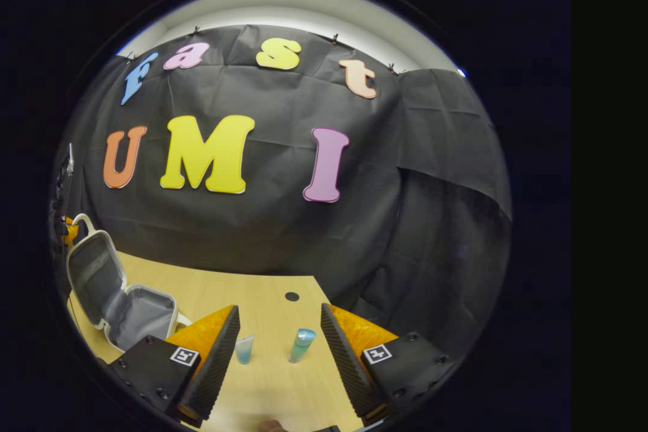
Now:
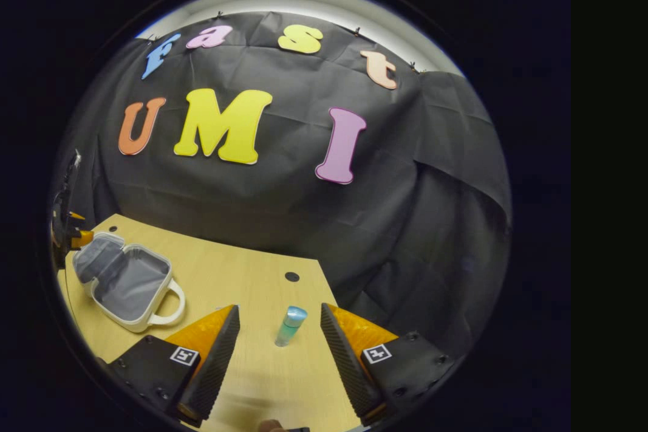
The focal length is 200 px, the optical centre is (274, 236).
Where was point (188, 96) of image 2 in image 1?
[169, 125]
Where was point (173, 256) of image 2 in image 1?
[175, 290]
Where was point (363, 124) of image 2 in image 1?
[346, 141]
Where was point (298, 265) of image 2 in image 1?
[296, 285]
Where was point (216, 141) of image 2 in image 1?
[202, 172]
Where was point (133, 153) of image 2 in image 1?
[120, 186]
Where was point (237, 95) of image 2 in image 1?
[218, 121]
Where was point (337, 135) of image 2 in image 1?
[321, 156]
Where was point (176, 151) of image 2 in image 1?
[163, 184]
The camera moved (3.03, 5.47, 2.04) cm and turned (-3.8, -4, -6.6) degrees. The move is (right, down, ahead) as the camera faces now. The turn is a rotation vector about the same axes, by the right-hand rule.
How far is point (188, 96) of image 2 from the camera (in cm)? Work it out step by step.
Match in image 1: (169, 125)
Lens distortion: too large to triangulate
Depth by eye ~ 54.8 cm
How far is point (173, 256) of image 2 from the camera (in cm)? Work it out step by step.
Match in image 1: (175, 290)
Lens distortion: too large to triangulate
Depth by eye ~ 65.5 cm
